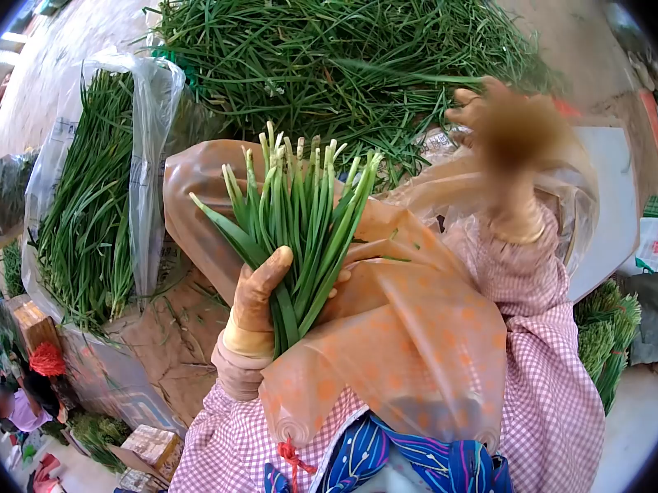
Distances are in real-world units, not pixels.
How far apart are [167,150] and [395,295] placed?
429mm

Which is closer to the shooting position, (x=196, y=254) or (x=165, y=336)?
(x=196, y=254)

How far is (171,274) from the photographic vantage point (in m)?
0.487

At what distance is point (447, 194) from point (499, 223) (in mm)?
207

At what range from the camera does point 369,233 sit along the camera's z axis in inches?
13.37

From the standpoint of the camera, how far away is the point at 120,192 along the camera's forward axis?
0.342 m

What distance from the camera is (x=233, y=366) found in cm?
23.9

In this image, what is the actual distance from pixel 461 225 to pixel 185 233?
392 mm

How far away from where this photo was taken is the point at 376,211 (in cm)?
31.8

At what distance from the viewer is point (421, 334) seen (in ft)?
0.584

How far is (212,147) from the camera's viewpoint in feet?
0.821

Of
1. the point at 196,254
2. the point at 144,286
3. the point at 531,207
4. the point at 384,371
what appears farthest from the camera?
the point at 144,286

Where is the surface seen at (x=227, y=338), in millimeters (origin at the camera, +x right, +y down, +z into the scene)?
(-109, 99, 244)

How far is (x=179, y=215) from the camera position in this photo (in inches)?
9.43

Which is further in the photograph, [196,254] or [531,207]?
[196,254]

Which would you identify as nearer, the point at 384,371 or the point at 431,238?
the point at 384,371

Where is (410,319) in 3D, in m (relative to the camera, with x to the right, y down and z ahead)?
(0.066, 0.059, 0.191)

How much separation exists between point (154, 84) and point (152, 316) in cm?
76.7

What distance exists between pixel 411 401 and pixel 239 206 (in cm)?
21.9

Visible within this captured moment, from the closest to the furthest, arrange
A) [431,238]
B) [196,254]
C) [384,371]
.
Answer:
[384,371], [196,254], [431,238]

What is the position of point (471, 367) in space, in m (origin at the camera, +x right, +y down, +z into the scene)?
(0.116, 0.097, 0.163)

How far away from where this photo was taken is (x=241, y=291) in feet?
0.724

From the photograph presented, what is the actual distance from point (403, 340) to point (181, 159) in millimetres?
289
